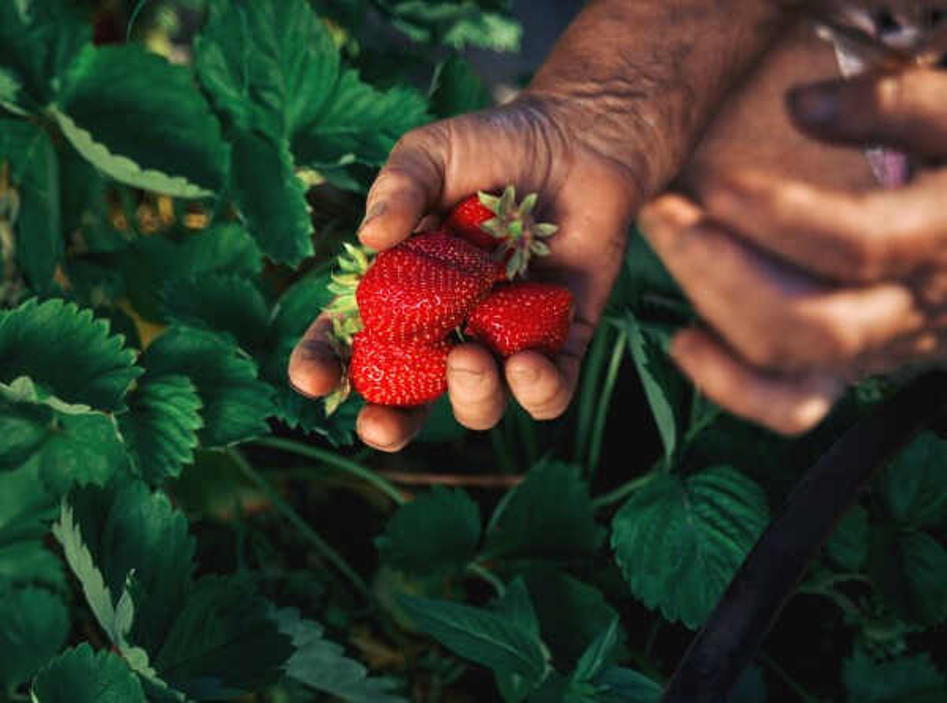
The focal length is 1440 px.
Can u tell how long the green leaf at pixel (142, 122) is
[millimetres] 73 millimeters
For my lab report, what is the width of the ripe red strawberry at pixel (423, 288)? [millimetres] 34 millimeters
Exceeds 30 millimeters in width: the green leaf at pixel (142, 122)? yep
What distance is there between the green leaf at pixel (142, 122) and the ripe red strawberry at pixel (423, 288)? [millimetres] 160 millimeters
